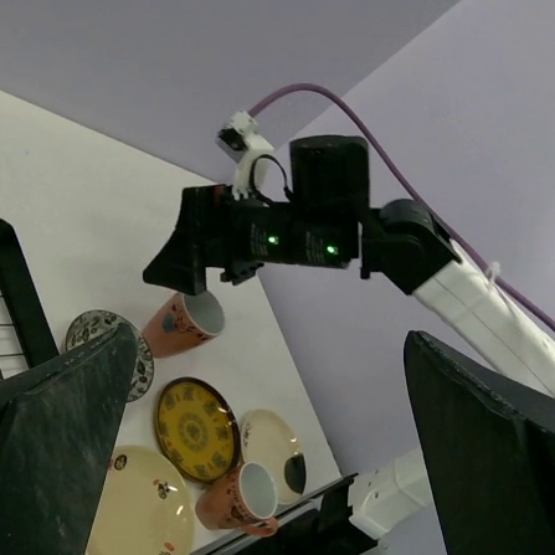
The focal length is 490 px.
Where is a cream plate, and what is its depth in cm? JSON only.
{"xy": [271, 445], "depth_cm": 78.7}
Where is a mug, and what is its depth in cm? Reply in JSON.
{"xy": [241, 500], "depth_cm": 55.9}
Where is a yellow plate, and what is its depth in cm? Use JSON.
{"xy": [196, 428], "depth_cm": 67.5}
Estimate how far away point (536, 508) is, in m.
0.070
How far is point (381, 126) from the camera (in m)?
1.006
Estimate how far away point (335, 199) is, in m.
0.425
